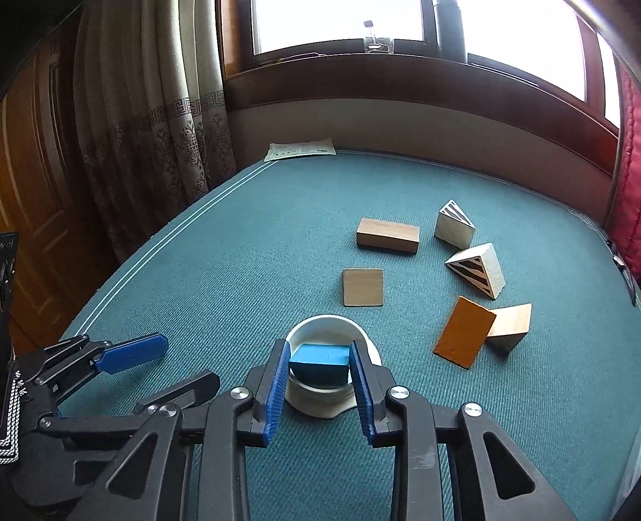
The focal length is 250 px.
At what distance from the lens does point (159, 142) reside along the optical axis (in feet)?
1.659

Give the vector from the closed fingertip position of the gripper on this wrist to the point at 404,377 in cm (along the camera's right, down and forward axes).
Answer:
(5.0, 2.3, 0.9)

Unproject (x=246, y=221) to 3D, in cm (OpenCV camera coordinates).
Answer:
(-9.1, -7.2, 28.2)

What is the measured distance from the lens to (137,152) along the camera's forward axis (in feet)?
1.763

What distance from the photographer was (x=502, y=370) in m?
0.129

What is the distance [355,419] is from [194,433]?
90 mm

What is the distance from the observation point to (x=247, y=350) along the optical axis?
15.9 centimetres

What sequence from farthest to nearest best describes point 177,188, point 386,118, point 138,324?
point 177,188
point 386,118
point 138,324

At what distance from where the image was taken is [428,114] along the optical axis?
39.5 centimetres

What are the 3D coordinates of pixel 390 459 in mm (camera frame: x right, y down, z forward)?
(37, 95, 104)

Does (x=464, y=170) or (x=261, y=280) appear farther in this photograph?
(x=464, y=170)

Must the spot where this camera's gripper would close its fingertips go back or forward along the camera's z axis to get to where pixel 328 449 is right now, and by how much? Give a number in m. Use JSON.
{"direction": "back", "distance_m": 0.018}

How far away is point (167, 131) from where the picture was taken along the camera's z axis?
0.504 metres

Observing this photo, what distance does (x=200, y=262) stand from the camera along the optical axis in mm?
233

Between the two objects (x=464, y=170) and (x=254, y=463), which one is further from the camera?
(x=464, y=170)

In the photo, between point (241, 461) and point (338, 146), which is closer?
point (241, 461)

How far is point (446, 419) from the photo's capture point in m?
0.068

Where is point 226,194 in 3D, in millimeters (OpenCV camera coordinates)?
(-150, -136, 351)

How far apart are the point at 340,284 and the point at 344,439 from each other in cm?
11.8

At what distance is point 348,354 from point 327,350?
0.038 feet

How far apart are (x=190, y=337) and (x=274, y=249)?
11.5 centimetres

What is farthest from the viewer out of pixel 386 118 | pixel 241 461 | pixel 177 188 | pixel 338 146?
pixel 177 188

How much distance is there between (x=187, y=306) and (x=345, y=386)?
15.2 cm

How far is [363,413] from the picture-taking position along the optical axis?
0.078 m

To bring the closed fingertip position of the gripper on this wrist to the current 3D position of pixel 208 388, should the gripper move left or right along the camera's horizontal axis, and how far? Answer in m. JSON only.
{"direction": "left", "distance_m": 0.064}

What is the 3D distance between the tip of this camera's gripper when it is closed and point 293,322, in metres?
0.051

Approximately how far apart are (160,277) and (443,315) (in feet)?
0.884
